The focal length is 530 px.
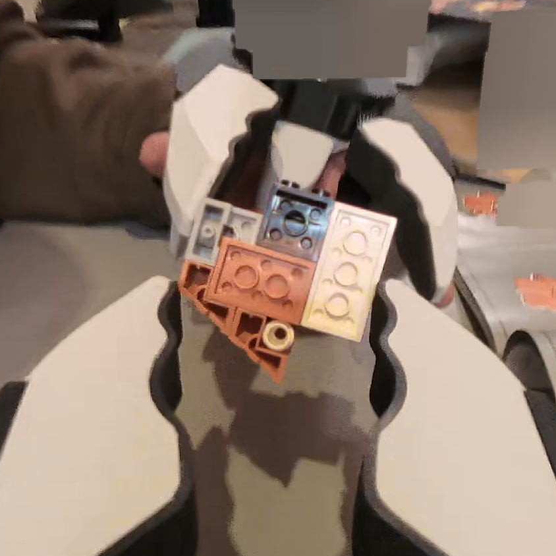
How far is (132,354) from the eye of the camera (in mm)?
98

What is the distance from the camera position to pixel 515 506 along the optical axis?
7.0 centimetres

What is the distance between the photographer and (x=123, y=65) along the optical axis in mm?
361

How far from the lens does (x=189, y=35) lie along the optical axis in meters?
0.634

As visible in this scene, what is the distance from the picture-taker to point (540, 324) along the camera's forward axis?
246 mm

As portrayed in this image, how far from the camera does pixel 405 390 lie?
0.091 m

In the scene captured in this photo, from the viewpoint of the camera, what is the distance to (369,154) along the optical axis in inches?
7.68

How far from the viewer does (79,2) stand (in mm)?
487

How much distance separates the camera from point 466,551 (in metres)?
0.064
